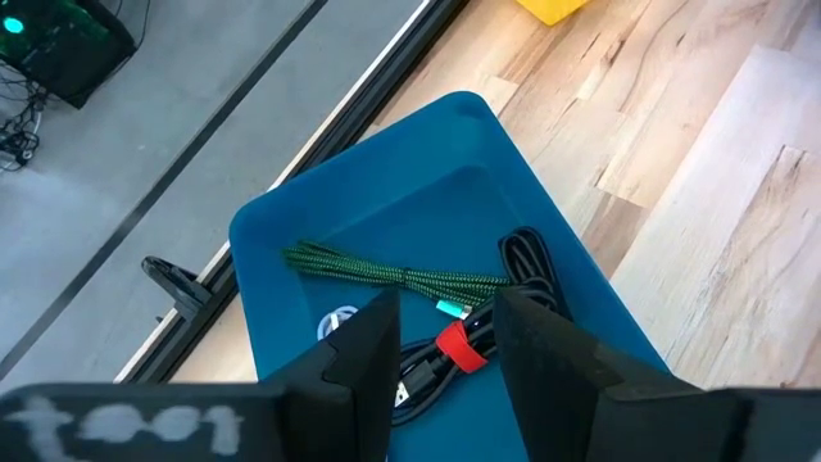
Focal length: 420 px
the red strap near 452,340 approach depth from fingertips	10.3 cm
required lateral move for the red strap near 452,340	Right
